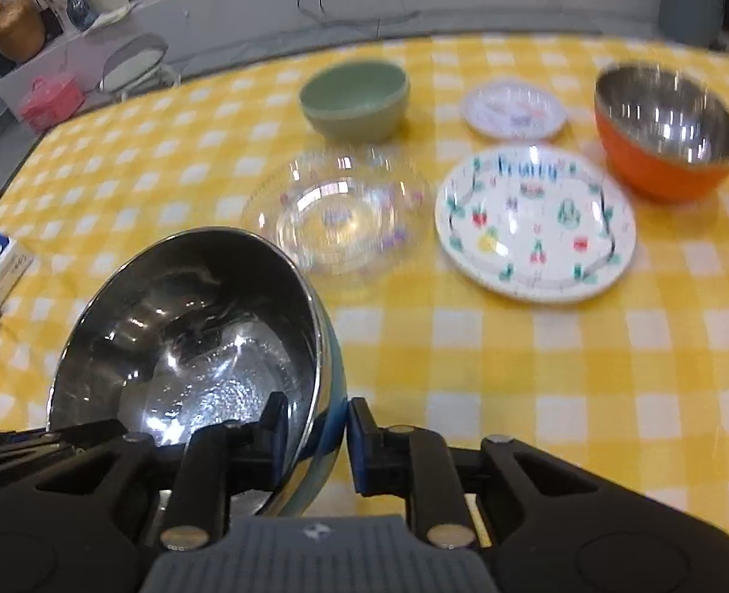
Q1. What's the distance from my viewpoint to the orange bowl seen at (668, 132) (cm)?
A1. 28.4 cm.

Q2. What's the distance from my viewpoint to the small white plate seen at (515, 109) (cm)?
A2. 37.7 cm.

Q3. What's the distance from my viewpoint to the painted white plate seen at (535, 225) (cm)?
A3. 29.9 cm.

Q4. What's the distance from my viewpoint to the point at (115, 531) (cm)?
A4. 5.1 cm.

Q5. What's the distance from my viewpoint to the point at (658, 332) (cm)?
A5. 24.4 cm.

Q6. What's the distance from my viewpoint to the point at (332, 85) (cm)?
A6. 38.3 cm.

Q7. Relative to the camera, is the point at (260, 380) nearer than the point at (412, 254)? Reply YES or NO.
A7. YES.

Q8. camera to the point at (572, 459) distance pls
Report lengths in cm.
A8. 21.6 cm.

